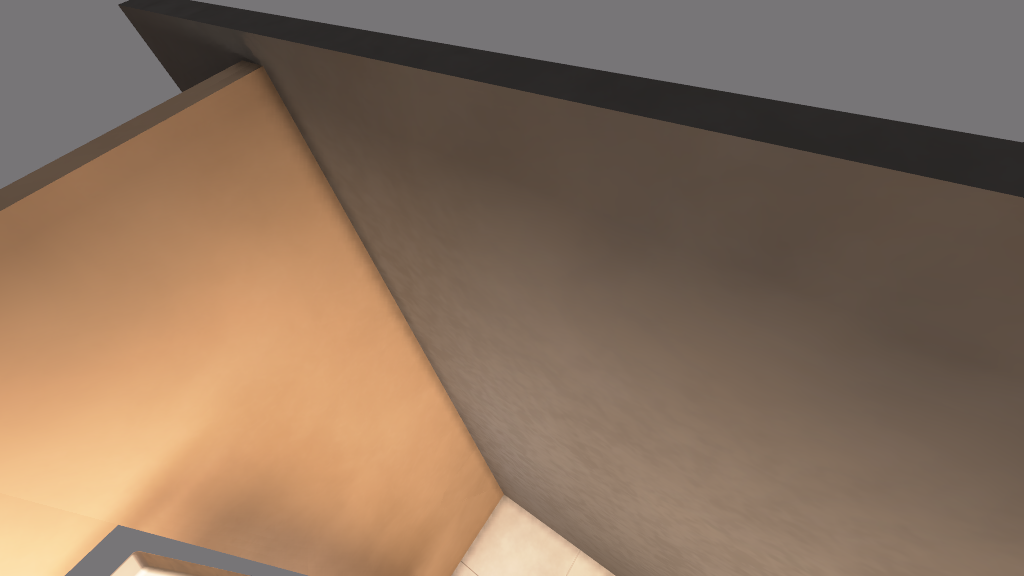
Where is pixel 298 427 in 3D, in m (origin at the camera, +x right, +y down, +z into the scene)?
(-0.500, 0.327, 1.042)

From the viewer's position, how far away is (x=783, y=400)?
20.52 inches

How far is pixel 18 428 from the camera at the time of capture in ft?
2.01

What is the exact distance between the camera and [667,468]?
0.87 meters

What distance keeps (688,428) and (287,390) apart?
81.6cm

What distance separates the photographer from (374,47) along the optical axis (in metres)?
0.55

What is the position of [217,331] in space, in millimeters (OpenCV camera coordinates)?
(-524, 77, 792)

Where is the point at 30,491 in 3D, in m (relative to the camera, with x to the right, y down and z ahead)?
(-0.705, 0.298, 0.651)

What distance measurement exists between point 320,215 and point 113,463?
533mm

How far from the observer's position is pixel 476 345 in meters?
1.02

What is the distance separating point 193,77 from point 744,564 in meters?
1.56

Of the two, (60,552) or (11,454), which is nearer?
(11,454)

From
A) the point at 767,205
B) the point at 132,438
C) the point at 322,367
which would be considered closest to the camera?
the point at 767,205

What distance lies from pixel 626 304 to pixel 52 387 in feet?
2.64

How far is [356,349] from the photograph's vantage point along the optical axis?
1.10 metres

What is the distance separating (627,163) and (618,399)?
1.603 feet

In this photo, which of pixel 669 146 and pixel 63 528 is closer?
pixel 669 146

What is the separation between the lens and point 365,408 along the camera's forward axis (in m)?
1.22

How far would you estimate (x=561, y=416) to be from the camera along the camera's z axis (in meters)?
1.02

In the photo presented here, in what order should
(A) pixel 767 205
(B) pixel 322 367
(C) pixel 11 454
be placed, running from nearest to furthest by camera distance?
(A) pixel 767 205, (C) pixel 11 454, (B) pixel 322 367

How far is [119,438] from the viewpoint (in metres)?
0.72

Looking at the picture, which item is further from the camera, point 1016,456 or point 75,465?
point 75,465

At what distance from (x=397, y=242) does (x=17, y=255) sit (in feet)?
1.65
